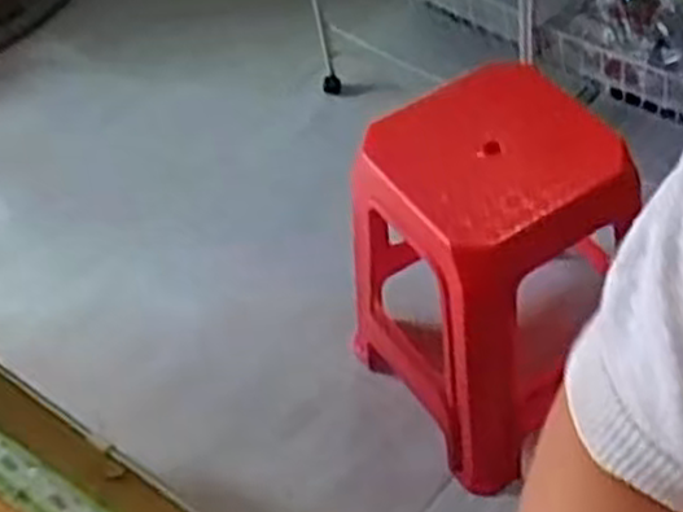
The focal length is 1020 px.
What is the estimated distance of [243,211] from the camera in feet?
6.331

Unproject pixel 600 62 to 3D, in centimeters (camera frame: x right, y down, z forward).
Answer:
(41.0, -30.6, 157.3)

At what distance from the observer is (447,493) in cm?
148.2

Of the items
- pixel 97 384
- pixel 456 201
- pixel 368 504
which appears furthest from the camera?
pixel 97 384

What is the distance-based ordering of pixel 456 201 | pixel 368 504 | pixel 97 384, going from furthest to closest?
pixel 97 384 → pixel 368 504 → pixel 456 201

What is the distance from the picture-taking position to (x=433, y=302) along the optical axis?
170.2 cm

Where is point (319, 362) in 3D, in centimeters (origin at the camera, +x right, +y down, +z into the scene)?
(-3.3, 17.6, 169.9)

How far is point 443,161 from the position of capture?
1.251 m

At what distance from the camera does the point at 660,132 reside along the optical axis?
1.769 m

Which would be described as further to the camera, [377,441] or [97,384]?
[97,384]

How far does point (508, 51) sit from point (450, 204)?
2.029ft

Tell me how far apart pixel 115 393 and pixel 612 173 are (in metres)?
0.892

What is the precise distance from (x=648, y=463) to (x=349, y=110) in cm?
178.7

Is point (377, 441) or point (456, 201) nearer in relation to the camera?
point (456, 201)

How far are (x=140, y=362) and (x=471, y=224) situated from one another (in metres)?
0.692

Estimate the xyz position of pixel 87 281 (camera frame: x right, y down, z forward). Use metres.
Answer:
(-0.464, 0.049, 1.987)

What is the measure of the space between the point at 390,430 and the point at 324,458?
130mm

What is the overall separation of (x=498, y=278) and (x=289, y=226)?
75.6 centimetres

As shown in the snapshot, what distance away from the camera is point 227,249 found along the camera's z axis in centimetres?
196.0

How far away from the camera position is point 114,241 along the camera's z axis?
1.958 m

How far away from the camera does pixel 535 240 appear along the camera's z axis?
1232 millimetres

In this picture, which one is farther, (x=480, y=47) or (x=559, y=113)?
(x=480, y=47)

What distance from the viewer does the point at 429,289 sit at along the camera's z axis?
1.679 metres
